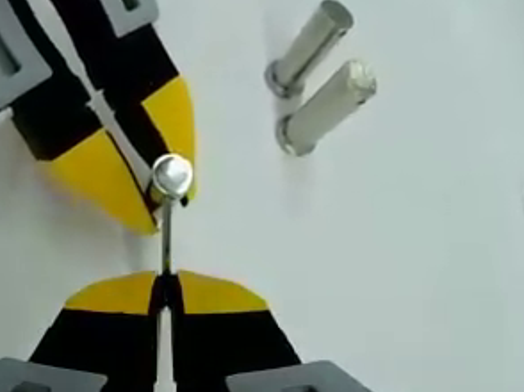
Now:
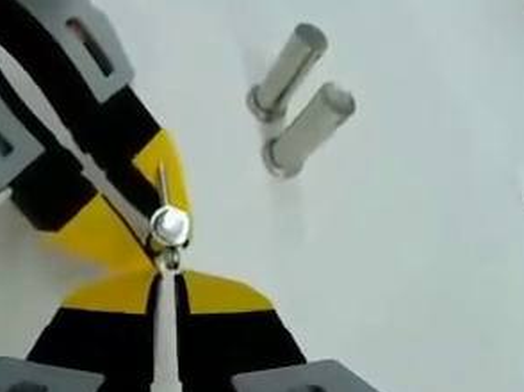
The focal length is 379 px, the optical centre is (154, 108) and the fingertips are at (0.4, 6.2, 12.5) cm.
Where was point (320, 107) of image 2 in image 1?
[340, 85]
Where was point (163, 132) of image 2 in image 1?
[178, 79]
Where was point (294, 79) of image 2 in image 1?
[315, 56]
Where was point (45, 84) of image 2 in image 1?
[64, 10]
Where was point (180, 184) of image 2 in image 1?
[189, 135]
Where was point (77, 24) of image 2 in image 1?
out of view
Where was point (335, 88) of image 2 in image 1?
[359, 66]
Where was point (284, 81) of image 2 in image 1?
[304, 57]
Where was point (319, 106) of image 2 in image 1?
[339, 84]
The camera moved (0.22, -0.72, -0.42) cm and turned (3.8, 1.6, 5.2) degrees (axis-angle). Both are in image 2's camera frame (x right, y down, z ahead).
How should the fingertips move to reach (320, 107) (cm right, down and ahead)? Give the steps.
In image 1: (340, 85)
Lens distortion: too large to triangulate
Depth ≈ 16.0 cm
Right of the camera ≈ 7.5 cm
Down from the camera ≈ 0.0 cm
Offset = (right, down, depth) − fingertips = (7.5, 0.0, 16.0) − (0.4, 6.2, 12.5) = (7.1, -6.2, 3.5) cm
Between the fingers? no
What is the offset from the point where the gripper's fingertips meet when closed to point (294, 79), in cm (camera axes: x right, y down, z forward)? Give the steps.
In image 1: (315, 56)
Lens distortion: too large to triangulate
Depth ≈ 19.4 cm
Right of the camera ≈ 7.5 cm
Down from the camera ≈ -1.6 cm
Offset = (right, down, depth) − fingertips = (7.5, -1.6, 19.4) − (0.4, 6.2, 12.5) = (7.1, -7.8, 6.9) cm
Between the fingers? no
